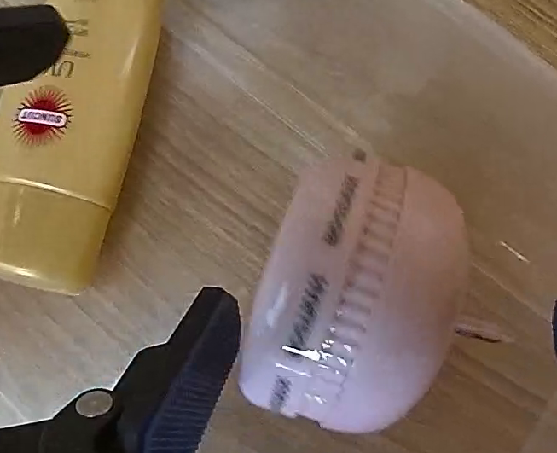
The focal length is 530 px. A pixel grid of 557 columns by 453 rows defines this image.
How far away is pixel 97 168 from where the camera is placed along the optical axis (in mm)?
136

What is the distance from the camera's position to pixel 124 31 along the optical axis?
144 mm

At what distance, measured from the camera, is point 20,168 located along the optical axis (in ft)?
0.425

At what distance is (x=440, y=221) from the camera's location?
9.7cm

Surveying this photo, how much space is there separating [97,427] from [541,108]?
102 mm

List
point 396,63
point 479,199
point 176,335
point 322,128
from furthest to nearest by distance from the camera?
point 322,128, point 479,199, point 396,63, point 176,335

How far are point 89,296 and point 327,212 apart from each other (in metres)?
0.091

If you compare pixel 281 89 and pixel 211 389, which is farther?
pixel 281 89

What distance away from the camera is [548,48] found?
18.0cm

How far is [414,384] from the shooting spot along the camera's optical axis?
9.6 centimetres

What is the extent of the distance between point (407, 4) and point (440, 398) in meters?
0.112

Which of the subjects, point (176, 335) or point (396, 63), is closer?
point (176, 335)

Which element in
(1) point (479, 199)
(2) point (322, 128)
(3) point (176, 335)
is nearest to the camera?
(3) point (176, 335)

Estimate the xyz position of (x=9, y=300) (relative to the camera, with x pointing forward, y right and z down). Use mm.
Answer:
(151, -86, 25)

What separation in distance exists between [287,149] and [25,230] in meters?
0.083

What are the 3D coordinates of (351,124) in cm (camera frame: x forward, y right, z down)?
(16.4, 2.3, -3.2)

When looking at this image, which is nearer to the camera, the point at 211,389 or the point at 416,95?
the point at 211,389

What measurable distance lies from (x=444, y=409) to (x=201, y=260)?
8.5 cm

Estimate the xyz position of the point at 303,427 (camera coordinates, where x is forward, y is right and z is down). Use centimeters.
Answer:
(14.5, 0.5, 5.8)

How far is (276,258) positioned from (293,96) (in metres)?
0.087

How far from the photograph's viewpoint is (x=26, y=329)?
5.87 inches

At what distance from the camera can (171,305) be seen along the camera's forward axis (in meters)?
0.152

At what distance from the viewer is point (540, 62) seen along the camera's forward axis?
3.62 inches
